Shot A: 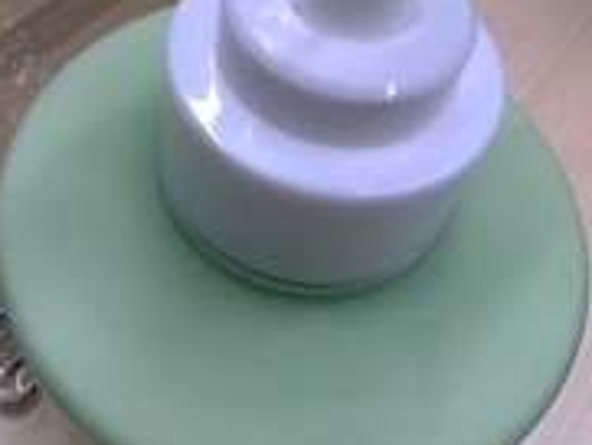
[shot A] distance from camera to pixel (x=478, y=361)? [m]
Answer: 0.087 meters
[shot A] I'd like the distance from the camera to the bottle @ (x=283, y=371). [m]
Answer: 0.083 meters
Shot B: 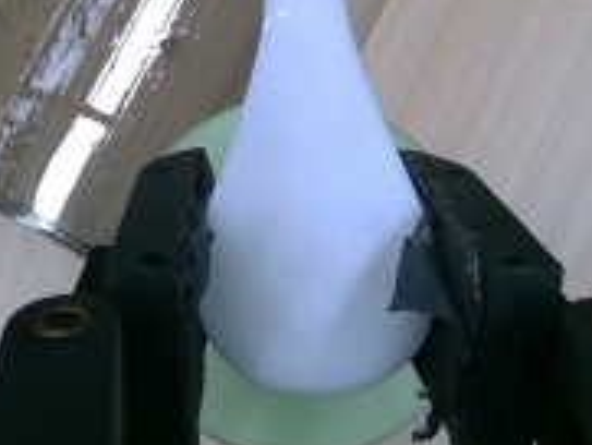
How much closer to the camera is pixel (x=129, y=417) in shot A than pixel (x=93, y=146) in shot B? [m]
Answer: 0.345 meters
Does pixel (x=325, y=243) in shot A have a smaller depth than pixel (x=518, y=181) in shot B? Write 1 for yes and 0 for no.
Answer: 1
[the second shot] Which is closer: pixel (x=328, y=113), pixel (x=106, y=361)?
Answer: pixel (x=106, y=361)
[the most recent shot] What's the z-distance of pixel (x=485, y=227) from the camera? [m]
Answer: 0.087 meters
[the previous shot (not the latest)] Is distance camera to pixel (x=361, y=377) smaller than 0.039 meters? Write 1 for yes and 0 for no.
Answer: 0
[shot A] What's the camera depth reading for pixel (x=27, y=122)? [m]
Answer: 0.095 meters
